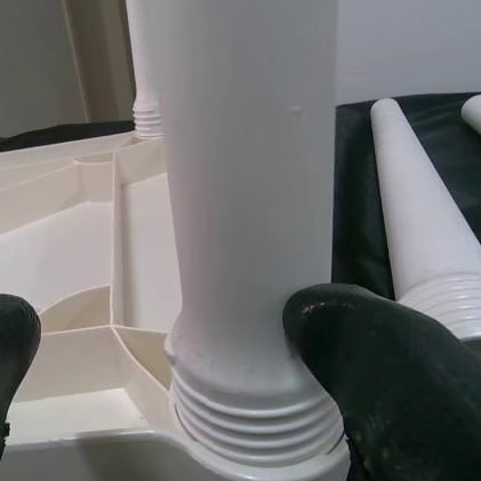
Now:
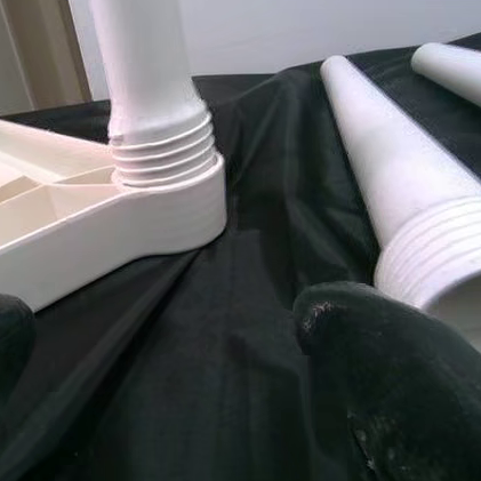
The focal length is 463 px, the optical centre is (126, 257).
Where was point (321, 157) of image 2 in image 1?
[361, 204]
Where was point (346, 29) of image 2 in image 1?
[401, 71]
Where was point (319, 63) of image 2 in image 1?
[371, 103]
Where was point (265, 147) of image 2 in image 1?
hidden
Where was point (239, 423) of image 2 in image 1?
hidden
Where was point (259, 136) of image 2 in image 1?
hidden
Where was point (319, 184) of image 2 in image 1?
[355, 232]
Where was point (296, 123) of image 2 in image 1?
[341, 167]
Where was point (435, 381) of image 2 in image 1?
on the gripper
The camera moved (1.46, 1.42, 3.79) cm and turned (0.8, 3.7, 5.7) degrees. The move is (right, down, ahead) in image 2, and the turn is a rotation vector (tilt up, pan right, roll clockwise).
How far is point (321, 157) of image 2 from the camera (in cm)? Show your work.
In image 1: (361, 204)
Lens distortion: small
With the camera's turn undone = (361, 204) rotated by (-0.8, -3.7, -5.7) degrees = (318, 191)
Parallax in y = 191 - 157 = 34 px
Pixels from centre = 191 - 257 = -66 px
Depth = (focal length × move down - pixels from centre × move ahead) / parallax = (463 × 1.42 - (-66) × 3.79) / 34 = (657.46 - (-250.14)) / 34 = 907.6 / 34 = 26.7 cm
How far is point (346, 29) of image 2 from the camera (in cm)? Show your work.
In image 1: (401, 71)
Lens distortion: small
With the camera's turn undone = (401, 71) rotated by (-0.8, -3.7, -5.7) degrees = (342, 61)
Parallax in y = 61 - 29 = 32 px
Pixels from centre = 61 - 257 = -196 px
Depth = (focal length × move down - pixels from centre × move ahead) / parallax = (463 × 1.42 - (-196) × 3.79) / 32 = (657.46 - (-742.84)) / 32 = 1400.3 / 32 = 43.8 cm
